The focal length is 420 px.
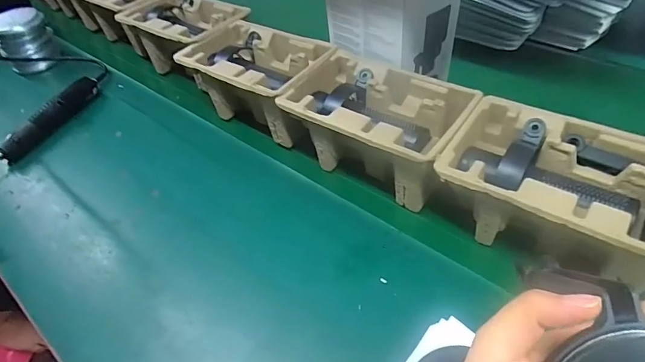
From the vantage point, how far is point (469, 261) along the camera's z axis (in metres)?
0.465

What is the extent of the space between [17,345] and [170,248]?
2.847 feet

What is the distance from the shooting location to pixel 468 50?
793mm

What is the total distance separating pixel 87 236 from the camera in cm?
54.7

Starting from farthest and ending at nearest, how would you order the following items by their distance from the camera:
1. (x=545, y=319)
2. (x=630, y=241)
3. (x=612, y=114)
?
1. (x=612, y=114)
2. (x=630, y=241)
3. (x=545, y=319)

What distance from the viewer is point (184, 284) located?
1.550 ft

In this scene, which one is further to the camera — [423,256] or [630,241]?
[423,256]

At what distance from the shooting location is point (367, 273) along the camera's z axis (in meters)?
0.470

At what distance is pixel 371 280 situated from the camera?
1.518ft

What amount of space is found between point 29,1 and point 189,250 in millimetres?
932

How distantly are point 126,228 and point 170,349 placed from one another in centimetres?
18.8

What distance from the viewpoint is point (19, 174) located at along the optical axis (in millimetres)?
661

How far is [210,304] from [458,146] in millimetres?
324

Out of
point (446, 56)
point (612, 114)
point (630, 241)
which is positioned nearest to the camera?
point (630, 241)

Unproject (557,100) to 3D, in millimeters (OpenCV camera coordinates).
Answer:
(456, -156, 809)

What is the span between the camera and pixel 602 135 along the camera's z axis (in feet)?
1.472

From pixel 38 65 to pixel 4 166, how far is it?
0.309 meters

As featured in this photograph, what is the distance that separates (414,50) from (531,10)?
27.4 cm

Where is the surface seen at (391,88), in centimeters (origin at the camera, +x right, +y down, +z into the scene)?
(9.4, -12.7, 57.0)

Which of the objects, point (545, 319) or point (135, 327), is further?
point (135, 327)

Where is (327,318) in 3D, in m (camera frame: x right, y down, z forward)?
(0.005, 0.144, 0.435)

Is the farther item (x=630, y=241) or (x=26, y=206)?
(x=26, y=206)

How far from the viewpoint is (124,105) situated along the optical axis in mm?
751
